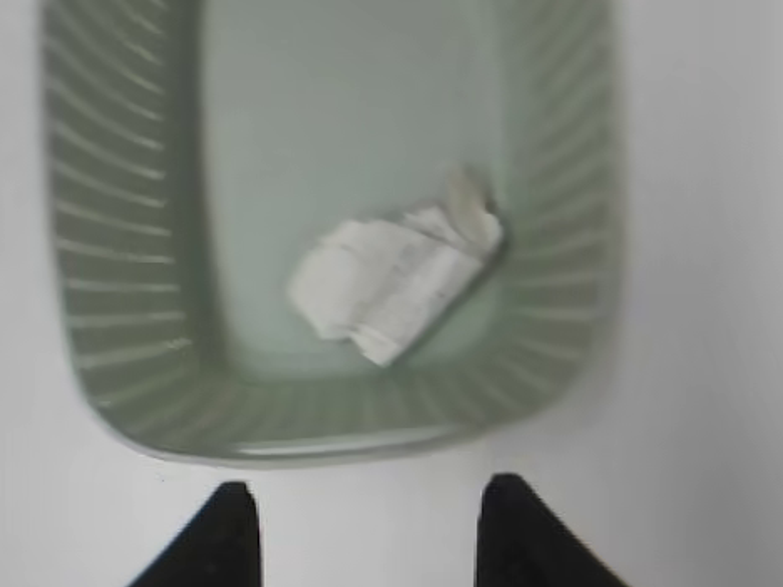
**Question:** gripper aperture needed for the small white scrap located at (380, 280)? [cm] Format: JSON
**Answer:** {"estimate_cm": 4.4}

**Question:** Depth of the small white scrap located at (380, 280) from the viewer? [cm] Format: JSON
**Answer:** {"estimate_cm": 29.1}

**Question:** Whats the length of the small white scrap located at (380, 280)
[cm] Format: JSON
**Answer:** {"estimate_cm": 7.8}

